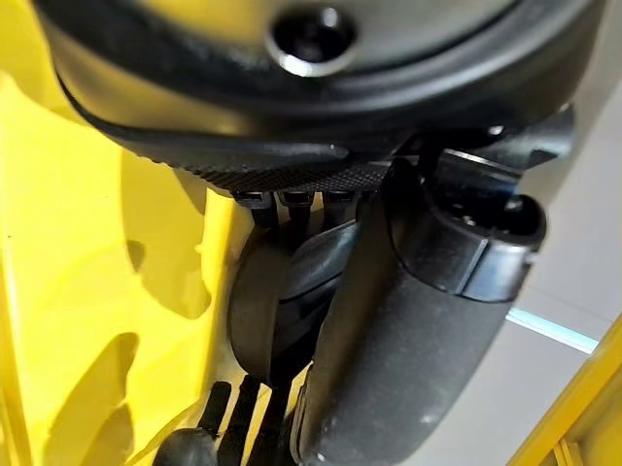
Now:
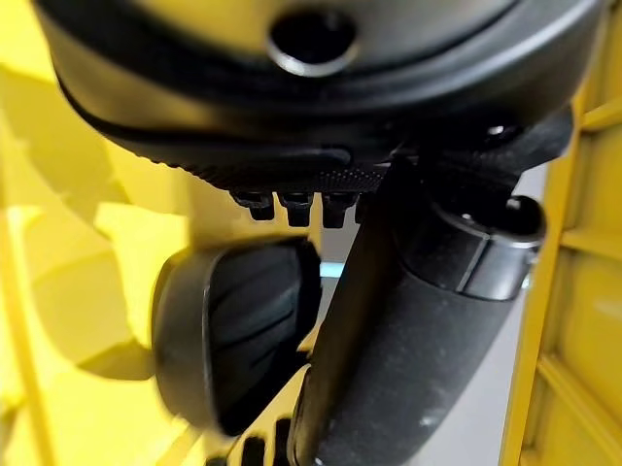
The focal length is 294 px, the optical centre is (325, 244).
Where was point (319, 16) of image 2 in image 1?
on the gripper
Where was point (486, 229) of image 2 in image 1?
on the gripper
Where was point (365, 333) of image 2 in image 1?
on the gripper
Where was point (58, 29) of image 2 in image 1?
on the gripper
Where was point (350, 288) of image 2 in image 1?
on the gripper
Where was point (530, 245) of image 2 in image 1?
on the gripper
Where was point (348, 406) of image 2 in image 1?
on the gripper
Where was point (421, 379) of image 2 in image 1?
on the gripper
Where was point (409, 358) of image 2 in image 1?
on the gripper
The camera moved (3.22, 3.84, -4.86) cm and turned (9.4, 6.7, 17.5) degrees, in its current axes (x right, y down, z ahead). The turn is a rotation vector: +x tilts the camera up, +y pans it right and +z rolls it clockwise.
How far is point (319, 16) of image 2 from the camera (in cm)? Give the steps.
In image 1: it moves with the camera, so can't triangulate
Estimated depth ≈ 4.2 cm
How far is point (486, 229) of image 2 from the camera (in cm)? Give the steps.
In image 1: it moves with the camera, so can't triangulate
Estimated depth ≈ 5.2 cm
